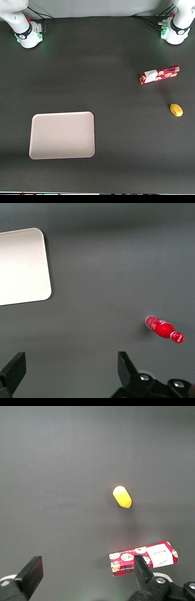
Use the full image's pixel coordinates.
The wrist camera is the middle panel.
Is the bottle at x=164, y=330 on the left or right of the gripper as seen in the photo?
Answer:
Right.
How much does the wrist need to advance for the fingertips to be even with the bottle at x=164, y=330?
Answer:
Around 30.5 cm.
